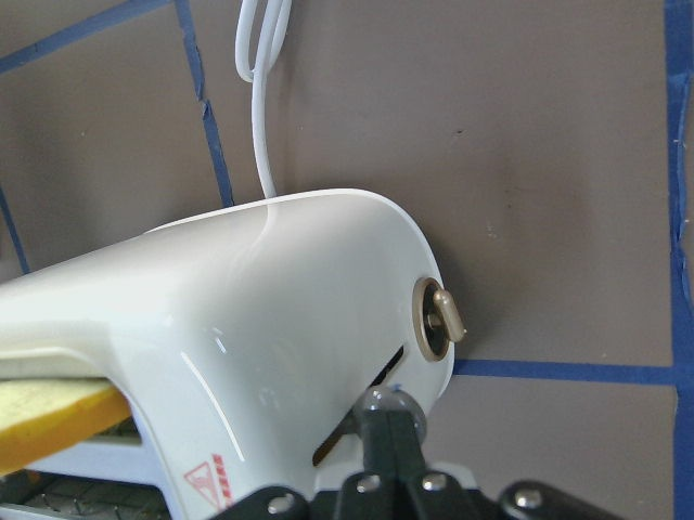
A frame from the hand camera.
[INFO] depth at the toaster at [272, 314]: 159 mm
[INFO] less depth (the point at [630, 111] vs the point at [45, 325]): the point at [45, 325]
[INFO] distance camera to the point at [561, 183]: 234 mm
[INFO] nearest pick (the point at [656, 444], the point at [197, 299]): the point at [197, 299]
